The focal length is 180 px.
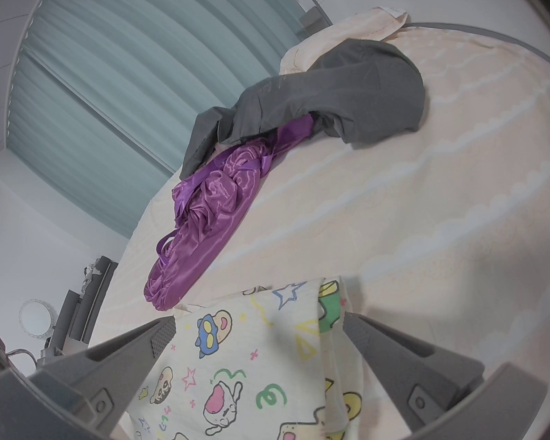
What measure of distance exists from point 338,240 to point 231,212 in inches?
6.88

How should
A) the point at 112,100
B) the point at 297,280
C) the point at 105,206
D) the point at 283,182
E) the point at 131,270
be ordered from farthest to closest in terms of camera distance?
1. the point at 105,206
2. the point at 112,100
3. the point at 131,270
4. the point at 283,182
5. the point at 297,280

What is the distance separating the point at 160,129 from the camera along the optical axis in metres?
1.268

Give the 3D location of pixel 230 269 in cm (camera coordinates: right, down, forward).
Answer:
(-5.5, 6.3, 21.7)

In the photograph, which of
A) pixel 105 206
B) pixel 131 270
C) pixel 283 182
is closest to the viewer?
pixel 283 182

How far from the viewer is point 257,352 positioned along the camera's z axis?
10.0 cm

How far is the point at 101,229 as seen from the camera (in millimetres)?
1874

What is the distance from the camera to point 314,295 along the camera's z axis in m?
0.101

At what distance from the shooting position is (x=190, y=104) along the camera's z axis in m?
1.178

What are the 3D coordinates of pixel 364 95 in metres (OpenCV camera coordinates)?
(0.095, -0.128, 0.157)

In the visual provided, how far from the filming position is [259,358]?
0.096 metres

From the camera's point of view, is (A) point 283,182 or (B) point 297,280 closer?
(B) point 297,280

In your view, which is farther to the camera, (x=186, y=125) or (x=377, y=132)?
(x=186, y=125)

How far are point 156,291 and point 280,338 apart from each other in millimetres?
294

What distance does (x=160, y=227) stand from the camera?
0.584 metres

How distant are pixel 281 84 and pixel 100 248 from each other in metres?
2.960

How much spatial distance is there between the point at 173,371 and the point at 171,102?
1649mm

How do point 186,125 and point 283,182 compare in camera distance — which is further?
point 186,125

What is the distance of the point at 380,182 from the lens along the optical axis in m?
0.159

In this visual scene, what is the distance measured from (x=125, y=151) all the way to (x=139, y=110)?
1.550 ft

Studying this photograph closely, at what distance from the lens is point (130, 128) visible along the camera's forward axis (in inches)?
46.95

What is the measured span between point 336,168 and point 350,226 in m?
0.086

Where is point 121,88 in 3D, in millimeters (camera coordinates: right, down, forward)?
(-1207, -1107, 935)
